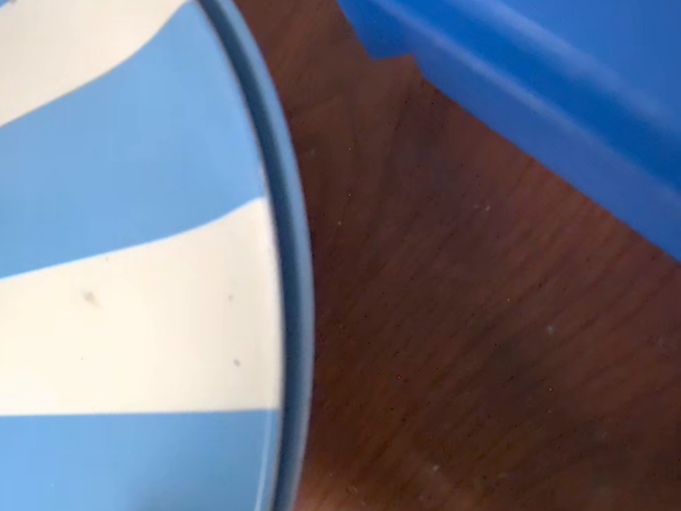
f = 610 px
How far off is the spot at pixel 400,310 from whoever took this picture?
It's about 0.151 m away.

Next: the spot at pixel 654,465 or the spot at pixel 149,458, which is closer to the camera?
The spot at pixel 149,458, I think.

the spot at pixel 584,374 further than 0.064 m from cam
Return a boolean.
True

